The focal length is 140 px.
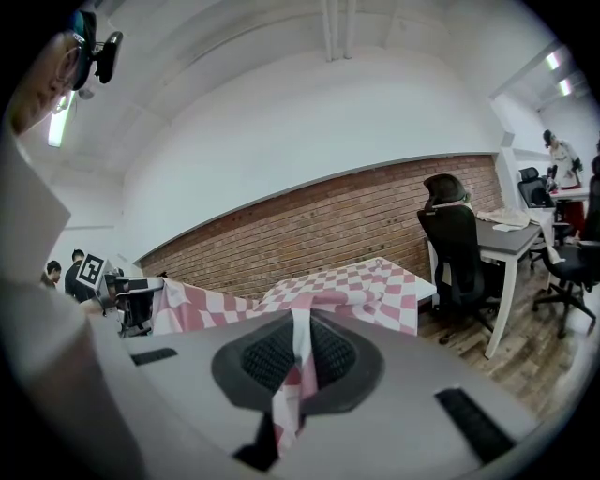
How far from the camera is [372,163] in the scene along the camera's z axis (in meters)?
0.947

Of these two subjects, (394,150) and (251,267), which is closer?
(394,150)

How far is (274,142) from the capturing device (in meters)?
1.037

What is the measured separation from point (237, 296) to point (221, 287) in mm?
217

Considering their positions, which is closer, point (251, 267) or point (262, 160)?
point (262, 160)

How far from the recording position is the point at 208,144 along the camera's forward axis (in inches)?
44.17

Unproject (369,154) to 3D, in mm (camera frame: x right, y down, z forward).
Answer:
(522, -668, 942)

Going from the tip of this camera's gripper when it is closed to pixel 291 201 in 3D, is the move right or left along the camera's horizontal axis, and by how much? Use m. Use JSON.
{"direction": "left", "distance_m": 0.091}

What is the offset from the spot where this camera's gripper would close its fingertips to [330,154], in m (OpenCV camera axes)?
(0.223, -0.718, 0.880)

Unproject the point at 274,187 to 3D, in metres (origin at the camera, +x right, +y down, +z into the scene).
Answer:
(-0.223, -0.414, 1.072)

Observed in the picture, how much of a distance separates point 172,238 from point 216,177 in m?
0.914

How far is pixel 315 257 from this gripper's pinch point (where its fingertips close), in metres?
1.113

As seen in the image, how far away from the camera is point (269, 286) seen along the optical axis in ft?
4.251

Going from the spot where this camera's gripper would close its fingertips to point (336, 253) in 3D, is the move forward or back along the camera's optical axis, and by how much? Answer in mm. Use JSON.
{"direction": "forward", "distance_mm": 1074}

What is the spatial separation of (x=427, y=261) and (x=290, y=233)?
1.305 m

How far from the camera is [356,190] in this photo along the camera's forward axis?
3.649 feet

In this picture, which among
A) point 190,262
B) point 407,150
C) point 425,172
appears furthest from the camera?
point 190,262

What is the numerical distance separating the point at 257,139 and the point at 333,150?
26.06 inches

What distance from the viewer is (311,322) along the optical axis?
0.093 metres

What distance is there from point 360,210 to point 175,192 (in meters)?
1.917

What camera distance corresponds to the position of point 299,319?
9.5 cm

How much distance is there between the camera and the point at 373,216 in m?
1.109

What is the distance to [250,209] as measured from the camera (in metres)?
1.262

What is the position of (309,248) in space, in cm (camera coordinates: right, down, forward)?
(6.4, 7.4, 121.0)

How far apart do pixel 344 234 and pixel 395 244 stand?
18.03 inches

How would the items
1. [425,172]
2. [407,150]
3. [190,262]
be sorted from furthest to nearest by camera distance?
[190,262] → [425,172] → [407,150]

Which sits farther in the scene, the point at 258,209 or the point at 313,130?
the point at 258,209
